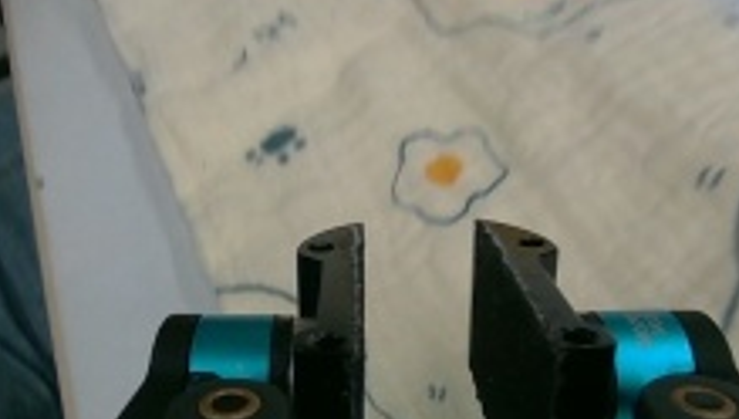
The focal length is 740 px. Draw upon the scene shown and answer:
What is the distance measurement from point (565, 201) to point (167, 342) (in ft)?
0.370

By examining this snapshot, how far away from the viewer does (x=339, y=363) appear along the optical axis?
7.3 centimetres

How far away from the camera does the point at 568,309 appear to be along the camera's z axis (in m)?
0.081

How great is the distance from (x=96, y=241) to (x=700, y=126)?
157mm

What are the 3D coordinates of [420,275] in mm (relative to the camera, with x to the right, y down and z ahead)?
(11, 15, 167)

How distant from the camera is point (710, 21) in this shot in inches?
7.59

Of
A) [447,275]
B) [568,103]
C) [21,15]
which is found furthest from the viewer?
[21,15]

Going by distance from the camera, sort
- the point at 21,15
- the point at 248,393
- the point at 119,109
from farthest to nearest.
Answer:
the point at 21,15 → the point at 119,109 → the point at 248,393

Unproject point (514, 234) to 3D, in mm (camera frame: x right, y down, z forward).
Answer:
(20, 4, 101)

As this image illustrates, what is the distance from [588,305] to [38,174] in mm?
169

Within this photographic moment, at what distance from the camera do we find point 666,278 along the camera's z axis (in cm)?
15.2

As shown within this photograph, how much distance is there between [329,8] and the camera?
0.238m

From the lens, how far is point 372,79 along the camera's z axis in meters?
0.212

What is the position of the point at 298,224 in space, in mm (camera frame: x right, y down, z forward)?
(-18, 4, 185)

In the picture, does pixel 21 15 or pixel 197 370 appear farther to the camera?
pixel 21 15

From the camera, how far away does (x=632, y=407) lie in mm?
75

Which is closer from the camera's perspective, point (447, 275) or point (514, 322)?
point (514, 322)

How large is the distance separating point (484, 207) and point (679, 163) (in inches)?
1.75

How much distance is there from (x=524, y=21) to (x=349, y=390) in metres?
0.161

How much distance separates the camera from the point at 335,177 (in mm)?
192

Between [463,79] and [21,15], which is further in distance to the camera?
[21,15]

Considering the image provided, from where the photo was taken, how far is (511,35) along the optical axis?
0.685 feet

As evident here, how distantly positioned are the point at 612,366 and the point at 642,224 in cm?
9.5
